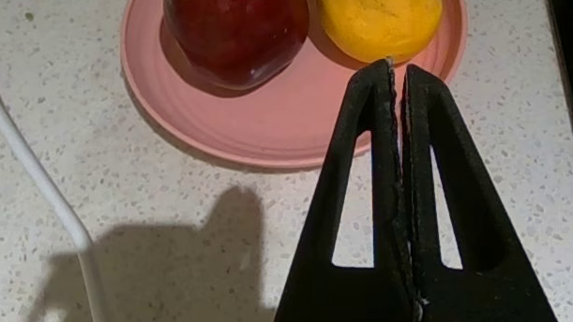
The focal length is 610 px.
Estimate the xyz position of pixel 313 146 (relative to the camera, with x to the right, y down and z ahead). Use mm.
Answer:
(16, -8, 335)

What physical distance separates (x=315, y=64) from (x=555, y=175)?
15.2 centimetres

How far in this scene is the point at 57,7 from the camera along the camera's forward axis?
1.381ft

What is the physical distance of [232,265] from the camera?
31.4 centimetres

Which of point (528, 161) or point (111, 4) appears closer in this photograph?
point (528, 161)

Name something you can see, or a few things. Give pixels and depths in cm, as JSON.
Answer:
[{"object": "pink plate", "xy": [291, 132], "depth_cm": 34.5}]

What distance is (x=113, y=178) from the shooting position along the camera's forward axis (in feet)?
1.14

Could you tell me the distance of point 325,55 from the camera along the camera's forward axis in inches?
14.62

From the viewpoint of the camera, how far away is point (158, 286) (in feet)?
1.03

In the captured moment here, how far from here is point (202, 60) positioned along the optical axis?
0.33 meters

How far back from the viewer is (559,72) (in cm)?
34.8

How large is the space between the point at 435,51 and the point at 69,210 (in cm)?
22.2

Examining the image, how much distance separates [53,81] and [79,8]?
6.2 cm

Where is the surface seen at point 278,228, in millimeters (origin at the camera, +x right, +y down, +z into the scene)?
(-4, 35, 321)

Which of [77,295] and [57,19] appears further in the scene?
[57,19]

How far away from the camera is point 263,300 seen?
30.4 cm

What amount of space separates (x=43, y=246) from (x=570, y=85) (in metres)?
0.30
